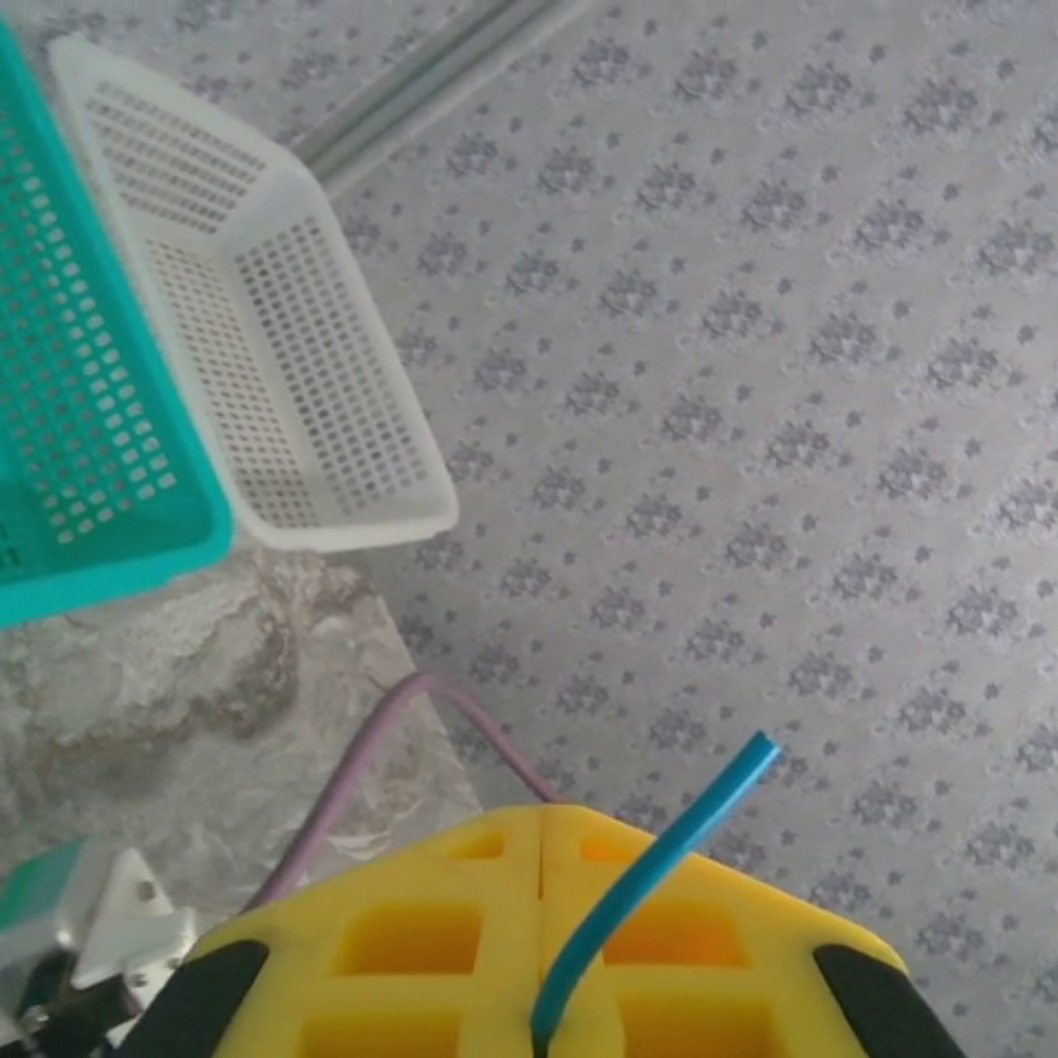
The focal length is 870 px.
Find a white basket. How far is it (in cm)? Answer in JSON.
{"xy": [243, 270], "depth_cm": 74.0}
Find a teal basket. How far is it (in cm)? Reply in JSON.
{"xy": [9, 463], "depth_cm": 47.0}
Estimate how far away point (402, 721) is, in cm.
68.8
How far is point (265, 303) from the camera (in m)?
0.74
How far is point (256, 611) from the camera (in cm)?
60.1
